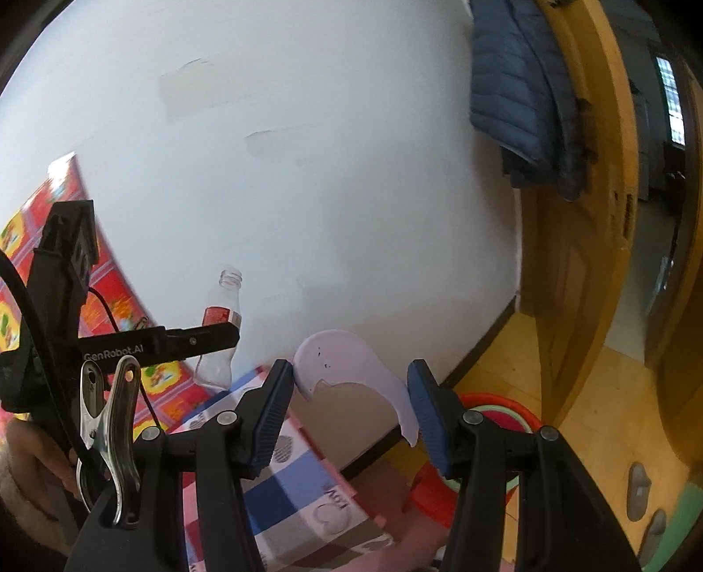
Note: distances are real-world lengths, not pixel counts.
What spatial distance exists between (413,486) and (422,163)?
39.16 inches

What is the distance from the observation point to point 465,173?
0.832 m

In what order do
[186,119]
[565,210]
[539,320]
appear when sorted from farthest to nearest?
[539,320]
[565,210]
[186,119]

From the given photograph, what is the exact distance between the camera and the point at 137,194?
0.354 metres

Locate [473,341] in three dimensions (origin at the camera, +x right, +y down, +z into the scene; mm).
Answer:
(581, 260, 1186)

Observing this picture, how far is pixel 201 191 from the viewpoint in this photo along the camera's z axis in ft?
1.397

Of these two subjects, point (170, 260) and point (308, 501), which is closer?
point (308, 501)

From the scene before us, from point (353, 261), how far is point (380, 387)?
1.818 ft

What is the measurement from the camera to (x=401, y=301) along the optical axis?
0.804 metres

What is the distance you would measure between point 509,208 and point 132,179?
1.359 m

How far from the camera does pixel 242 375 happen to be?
1.869 ft

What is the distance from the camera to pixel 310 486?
314 mm

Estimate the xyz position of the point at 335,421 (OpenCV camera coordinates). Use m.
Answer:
(-0.051, 0.428, 0.790)

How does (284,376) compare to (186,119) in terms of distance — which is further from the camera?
(186,119)

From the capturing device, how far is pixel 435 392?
0.085 m

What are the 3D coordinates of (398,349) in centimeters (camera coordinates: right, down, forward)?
(15.3, 20.6, 86.1)

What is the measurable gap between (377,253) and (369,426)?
634mm

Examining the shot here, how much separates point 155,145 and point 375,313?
676mm

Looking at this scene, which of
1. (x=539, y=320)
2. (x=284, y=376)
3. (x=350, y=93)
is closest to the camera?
(x=284, y=376)

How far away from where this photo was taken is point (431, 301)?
89.4 centimetres

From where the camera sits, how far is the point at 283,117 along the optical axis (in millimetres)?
468

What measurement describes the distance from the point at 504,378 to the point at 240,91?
144.7 cm

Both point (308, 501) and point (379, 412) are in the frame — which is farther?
point (379, 412)
